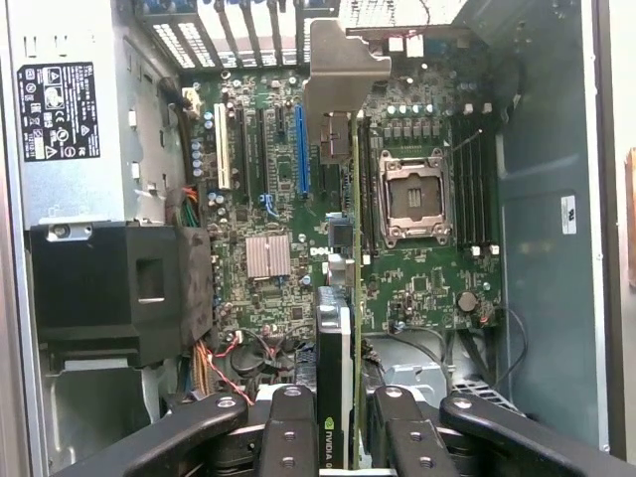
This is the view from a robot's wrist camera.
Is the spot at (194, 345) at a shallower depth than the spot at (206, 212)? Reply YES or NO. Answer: YES
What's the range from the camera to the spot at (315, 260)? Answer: 410 mm
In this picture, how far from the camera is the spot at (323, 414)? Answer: 119 mm
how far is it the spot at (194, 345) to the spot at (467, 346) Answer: 289 mm
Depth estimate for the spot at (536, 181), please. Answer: 351 mm
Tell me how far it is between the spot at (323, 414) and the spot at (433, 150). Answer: 350 mm
